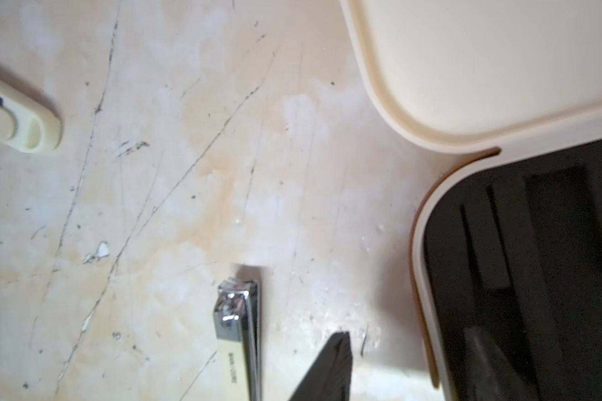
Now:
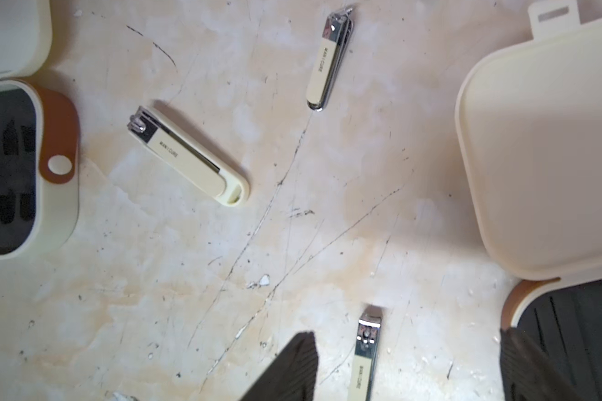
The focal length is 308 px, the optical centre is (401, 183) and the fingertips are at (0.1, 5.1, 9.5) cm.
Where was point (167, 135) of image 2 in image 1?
out of view
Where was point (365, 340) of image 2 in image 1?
[225, 318]
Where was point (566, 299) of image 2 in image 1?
[515, 189]
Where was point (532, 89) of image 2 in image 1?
out of view
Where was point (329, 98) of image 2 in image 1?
out of view
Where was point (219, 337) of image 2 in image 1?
[63, 333]
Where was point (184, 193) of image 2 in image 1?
out of view
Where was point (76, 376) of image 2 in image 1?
out of view
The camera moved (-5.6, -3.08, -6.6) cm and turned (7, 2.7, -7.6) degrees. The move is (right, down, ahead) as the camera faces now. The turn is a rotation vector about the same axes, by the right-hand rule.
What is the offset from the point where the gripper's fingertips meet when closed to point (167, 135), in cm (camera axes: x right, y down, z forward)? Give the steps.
Match in image 1: out of view, so can't triangulate
Depth ≈ 20.1 cm
Right of the camera ≈ -15.4 cm
Down from the camera ≈ -2.9 cm
From the fingertips = (right, down, depth) - fingertips = (-15.4, -2.9, 20.1) - (0.1, 5.1, 9.5) = (-15.5, -8.0, 10.6) cm
If I closed now, would that point be between the fingertips? no
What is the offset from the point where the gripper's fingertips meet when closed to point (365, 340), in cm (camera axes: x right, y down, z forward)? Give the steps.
Match in image 1: (225, 318)
Lens distortion: small
Corrected for the turn = (225, 318) rotated by (-7, -2.7, 7.6) degrees = (173, 342)
Disparity in x = 173 - 365 = -192 px
Pixels from centre = 173 - 401 = -228 px
Depth = (focal length * move right - pixels from centre * move ahead) / disparity = (308 * (-5.6) - (-228) * (-6.6)) / (-192) = (-1724.8 - 1504.8) / (-192) = -3229.6 / (-192) = 16.8 cm
Right of the camera ≈ -2.0 cm
Down from the camera ≈ 8.0 cm
From the fingertips = (right, down, depth) - fingertips = (-2.0, 8.0, 16.8) - (0.1, 5.1, 9.5) = (-2.1, 2.9, 7.3) cm
If I closed now, would that point be between the fingertips? no
